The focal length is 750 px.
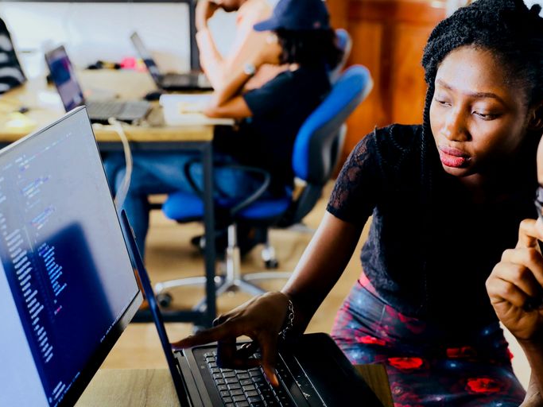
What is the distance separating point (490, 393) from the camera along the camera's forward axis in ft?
3.95

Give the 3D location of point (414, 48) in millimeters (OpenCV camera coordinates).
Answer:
(777, -844, 4056)

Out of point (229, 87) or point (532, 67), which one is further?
point (229, 87)

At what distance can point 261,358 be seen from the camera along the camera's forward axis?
104 centimetres

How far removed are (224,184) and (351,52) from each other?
1863 mm

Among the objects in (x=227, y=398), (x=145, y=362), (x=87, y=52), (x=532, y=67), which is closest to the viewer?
(x=227, y=398)

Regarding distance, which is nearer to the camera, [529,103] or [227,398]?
[227,398]

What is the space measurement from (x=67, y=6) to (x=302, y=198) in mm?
2208

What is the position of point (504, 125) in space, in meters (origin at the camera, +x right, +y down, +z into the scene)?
(0.35, -0.12, 1.13)

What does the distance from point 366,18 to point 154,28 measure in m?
1.17

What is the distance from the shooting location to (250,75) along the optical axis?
2.57m

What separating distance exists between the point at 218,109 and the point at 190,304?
2.56 feet

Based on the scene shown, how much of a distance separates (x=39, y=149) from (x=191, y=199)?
65.7 inches

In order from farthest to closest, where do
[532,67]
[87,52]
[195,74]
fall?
[87,52], [195,74], [532,67]

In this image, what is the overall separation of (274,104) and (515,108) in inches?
55.5

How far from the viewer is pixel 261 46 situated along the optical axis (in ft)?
8.50

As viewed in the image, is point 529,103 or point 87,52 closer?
point 529,103

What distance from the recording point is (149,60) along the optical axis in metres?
3.37

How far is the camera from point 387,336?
1.35 m

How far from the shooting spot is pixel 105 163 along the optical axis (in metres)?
2.52

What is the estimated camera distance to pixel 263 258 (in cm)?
319

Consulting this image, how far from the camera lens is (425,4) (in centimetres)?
394

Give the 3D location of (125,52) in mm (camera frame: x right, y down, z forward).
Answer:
(-813, -842, 4185)
